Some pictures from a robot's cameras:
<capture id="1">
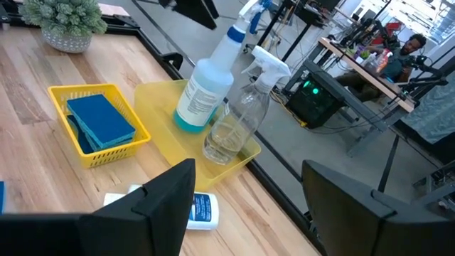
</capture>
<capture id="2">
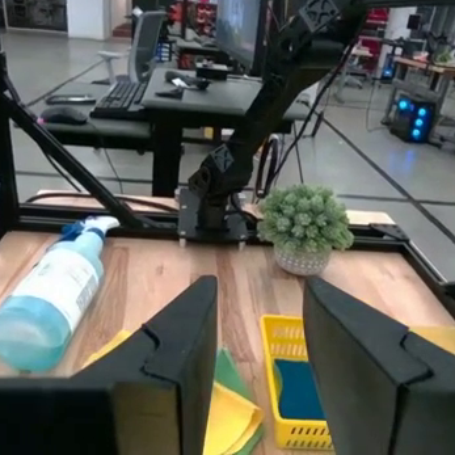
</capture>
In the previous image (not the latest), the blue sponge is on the left.
